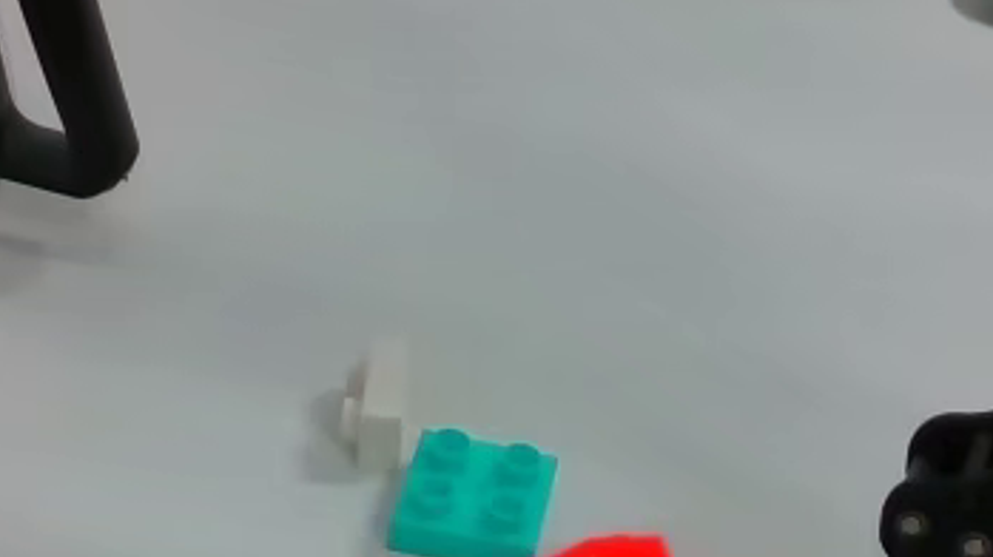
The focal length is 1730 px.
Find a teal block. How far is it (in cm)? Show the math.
Position in the image: (473, 498)
Opposite edges: (404, 485), (543, 516)
Span in the image = sqrt((543 - 404)^2 + (516 - 485)^2) = 142 px
Physical span ≈ 3.0 cm
Depth = focal length * physical span / span in the image = 1730 * 3.0 / 142 = 36.5 cm
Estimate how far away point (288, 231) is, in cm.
44.9
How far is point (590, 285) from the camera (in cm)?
44.1
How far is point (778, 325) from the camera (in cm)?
43.5
